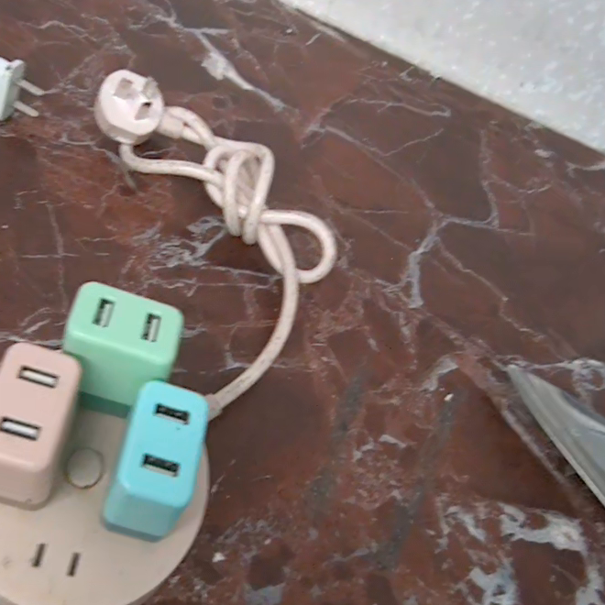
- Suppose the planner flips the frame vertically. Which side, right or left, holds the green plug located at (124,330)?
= left
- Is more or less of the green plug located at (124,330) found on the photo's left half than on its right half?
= more
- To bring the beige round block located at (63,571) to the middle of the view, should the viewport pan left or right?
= left
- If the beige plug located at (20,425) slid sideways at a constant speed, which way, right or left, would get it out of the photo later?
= right
